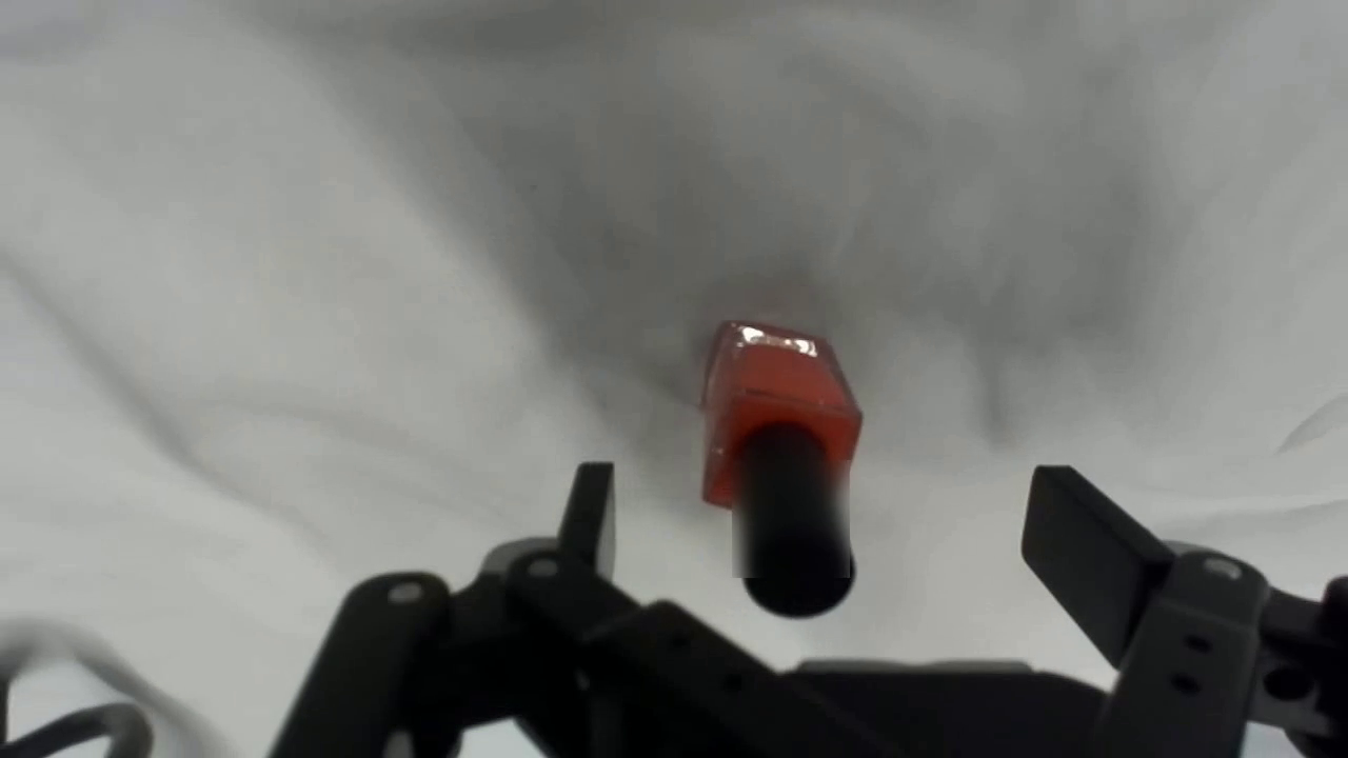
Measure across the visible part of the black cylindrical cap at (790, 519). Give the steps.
Actual span: about 1.7 cm
Edge pixels: (737, 533), (840, 508)
Span in pixels = sqrt((840 - 737)^2 + (533 - 508)^2) = 106 px
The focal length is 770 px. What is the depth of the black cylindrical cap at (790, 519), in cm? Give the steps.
Depth = focal length * actual span / span in pixels = 770 * 1.7 / 106 = 12.3 cm
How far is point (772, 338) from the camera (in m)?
0.177
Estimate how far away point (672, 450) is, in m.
0.197
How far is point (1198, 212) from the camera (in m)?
0.170
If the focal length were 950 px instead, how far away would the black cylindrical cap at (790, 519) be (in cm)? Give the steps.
Depth = focal length * actual span / span in pixels = 950 * 1.7 / 106 = 15.2 cm
